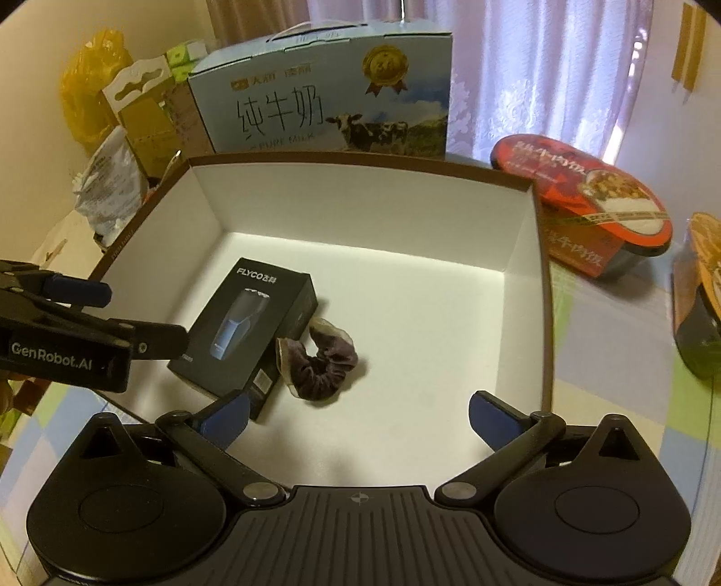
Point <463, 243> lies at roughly 305 millimetres from the camera.
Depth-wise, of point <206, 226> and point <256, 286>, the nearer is point <256, 286>.
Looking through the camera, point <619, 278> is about 302 millimetres away.
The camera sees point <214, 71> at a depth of 261 millimetres.
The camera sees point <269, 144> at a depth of 345 millimetres.
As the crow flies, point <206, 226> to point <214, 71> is 181 millimetres.
